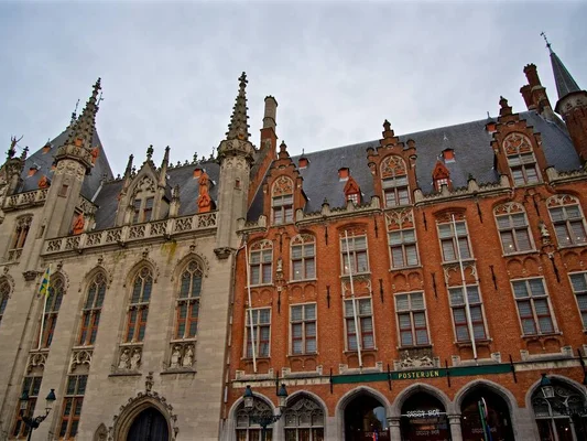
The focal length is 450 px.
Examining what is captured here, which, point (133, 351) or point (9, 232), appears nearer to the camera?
point (133, 351)

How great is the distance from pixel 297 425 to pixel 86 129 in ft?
75.5

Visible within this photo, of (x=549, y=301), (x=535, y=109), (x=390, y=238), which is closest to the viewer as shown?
(x=549, y=301)

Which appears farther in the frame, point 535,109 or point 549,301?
point 535,109

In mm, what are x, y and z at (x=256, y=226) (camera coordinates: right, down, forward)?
(-1848, 300, 22127)

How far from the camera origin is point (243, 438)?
1808 cm

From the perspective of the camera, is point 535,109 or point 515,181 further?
point 535,109

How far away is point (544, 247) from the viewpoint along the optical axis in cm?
1710

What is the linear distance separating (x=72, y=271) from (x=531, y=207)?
22764 mm

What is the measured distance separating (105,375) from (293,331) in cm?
907

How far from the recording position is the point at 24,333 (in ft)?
75.9

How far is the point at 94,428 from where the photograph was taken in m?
19.5

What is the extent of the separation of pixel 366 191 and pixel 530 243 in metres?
7.80

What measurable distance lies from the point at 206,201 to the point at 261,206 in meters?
2.98

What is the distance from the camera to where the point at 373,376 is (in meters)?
17.1

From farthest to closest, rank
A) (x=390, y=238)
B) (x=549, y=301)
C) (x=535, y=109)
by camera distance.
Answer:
(x=535, y=109)
(x=390, y=238)
(x=549, y=301)

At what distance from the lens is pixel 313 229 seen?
21.1m

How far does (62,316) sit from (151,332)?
18.6 ft

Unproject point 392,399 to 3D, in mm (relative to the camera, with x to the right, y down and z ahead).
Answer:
(3669, 6628, 16605)

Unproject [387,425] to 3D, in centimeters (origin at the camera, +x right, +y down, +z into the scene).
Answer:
(357, 779, 1710)

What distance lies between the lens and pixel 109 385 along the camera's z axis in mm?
20306

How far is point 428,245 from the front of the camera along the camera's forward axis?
62.1ft

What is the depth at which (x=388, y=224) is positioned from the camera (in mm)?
20058
